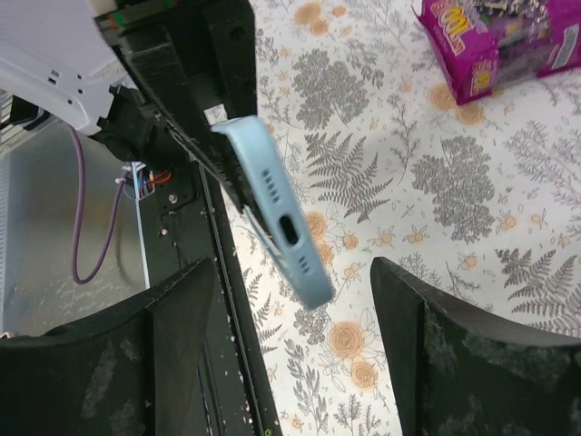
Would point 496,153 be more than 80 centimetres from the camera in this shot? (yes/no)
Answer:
No.
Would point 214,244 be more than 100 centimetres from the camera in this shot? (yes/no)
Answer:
No.
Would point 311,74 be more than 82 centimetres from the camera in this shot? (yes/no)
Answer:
No.
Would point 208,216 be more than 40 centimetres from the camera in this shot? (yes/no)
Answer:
Yes.
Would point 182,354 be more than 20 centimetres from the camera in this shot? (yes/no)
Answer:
No.
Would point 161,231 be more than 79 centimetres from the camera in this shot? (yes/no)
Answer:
No.
